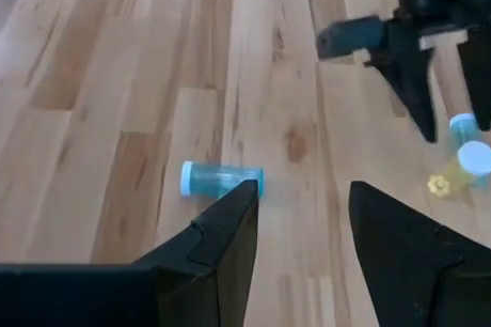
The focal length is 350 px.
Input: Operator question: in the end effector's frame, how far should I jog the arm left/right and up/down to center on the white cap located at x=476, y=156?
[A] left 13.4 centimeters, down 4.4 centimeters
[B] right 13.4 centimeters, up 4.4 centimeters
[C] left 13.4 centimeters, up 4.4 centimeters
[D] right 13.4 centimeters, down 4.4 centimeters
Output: [D]
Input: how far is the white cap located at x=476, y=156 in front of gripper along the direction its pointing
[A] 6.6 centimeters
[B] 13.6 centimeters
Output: [B]
